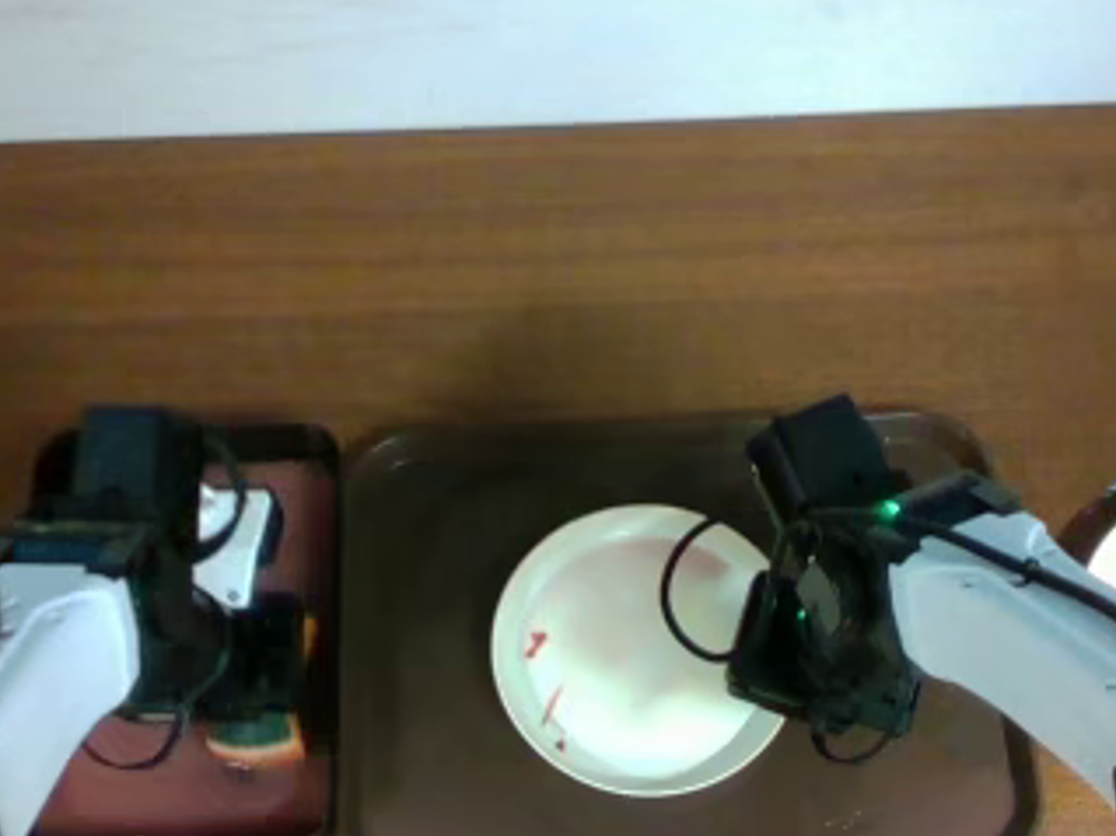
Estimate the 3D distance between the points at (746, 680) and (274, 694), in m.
0.244
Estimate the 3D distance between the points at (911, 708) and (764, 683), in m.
0.080
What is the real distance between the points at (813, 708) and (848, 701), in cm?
1.9
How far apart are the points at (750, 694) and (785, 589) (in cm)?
6.0
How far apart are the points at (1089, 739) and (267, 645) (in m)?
0.434
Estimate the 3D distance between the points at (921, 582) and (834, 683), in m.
0.178
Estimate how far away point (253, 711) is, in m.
0.818
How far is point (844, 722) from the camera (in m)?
0.857
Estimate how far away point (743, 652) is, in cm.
84.0
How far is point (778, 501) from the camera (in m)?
0.777
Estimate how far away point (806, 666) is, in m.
0.816
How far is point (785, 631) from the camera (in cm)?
84.7
